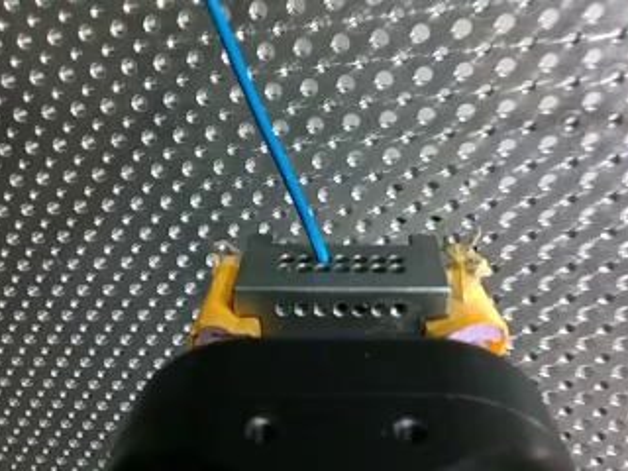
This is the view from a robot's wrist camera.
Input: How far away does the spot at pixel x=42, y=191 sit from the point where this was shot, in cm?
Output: 41.6 centimetres
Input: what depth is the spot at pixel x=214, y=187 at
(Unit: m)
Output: 0.381 metres
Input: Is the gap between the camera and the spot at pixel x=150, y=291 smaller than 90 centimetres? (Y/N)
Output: Y
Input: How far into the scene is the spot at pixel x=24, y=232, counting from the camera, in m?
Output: 0.435 metres
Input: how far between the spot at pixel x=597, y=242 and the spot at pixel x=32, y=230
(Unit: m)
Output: 0.376 metres
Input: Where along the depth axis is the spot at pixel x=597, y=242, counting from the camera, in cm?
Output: 33.3 centimetres
